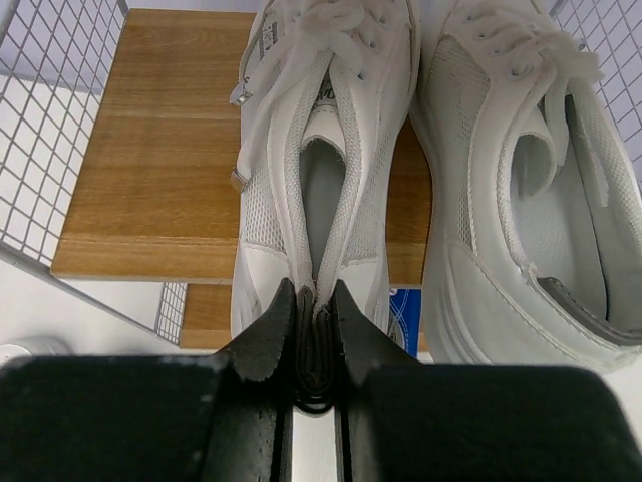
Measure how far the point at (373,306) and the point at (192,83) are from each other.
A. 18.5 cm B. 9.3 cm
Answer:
A.
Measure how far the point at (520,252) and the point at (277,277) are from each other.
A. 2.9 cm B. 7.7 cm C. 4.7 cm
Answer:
B.
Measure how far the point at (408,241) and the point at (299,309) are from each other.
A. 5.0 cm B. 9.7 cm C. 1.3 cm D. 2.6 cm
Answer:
B.
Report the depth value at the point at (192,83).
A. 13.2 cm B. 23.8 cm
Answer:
B.
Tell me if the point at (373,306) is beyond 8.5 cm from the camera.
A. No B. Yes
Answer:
B.
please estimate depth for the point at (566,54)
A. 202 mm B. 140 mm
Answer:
B.
